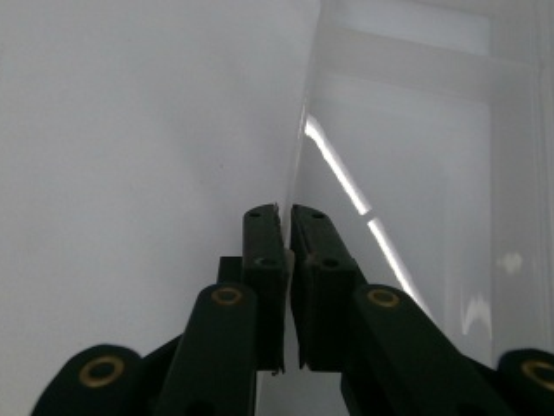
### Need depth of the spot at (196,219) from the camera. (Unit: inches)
That's 4.7 inches.

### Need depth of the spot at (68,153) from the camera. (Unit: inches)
That's 4.7 inches.

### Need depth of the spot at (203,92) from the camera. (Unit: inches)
That's 5.2 inches.

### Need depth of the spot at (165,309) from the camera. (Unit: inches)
That's 4.3 inches.

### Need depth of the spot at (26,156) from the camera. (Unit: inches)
That's 4.7 inches.

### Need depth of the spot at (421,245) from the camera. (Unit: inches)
That's 4.4 inches.

